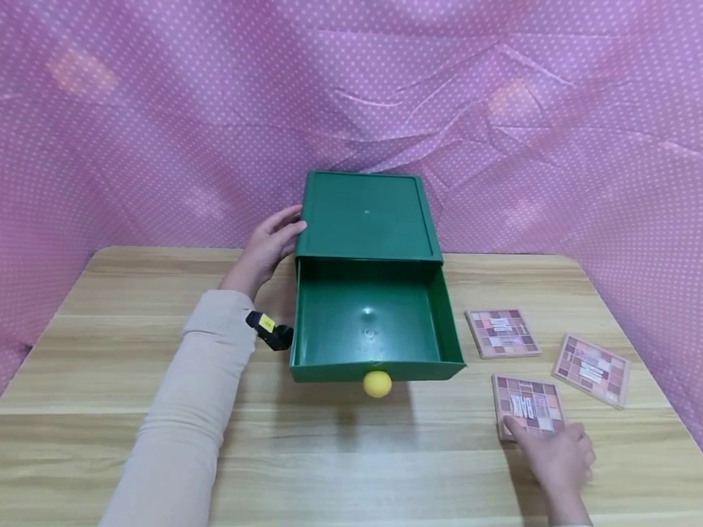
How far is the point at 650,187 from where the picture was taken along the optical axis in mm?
570

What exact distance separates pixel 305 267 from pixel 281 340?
5.13 inches

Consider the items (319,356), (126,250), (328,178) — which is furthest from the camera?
(126,250)

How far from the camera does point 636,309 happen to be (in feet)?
2.122

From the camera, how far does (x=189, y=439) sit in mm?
278

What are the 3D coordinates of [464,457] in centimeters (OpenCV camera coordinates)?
(15.5, 29.6, 48.1)

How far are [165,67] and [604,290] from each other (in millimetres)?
858

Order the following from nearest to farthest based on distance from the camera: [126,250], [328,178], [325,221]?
[325,221] < [328,178] < [126,250]

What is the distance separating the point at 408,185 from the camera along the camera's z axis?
1.873 ft

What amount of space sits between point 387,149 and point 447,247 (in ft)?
0.955

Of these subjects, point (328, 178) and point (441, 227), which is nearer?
point (328, 178)

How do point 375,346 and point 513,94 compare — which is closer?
point 375,346

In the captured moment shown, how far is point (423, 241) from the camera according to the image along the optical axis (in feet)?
1.515

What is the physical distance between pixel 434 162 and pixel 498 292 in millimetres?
308

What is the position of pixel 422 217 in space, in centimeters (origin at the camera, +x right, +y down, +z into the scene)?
(10.1, -7.3, 50.1)

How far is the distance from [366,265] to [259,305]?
0.228 meters

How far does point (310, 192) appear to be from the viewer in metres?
0.521

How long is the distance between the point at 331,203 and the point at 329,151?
115 mm

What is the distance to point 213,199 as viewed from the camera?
0.636 m

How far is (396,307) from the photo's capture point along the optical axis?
468mm

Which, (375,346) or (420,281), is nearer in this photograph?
(375,346)

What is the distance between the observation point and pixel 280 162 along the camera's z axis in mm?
589

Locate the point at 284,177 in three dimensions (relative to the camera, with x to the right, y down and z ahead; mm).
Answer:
(-117, -165, 611)
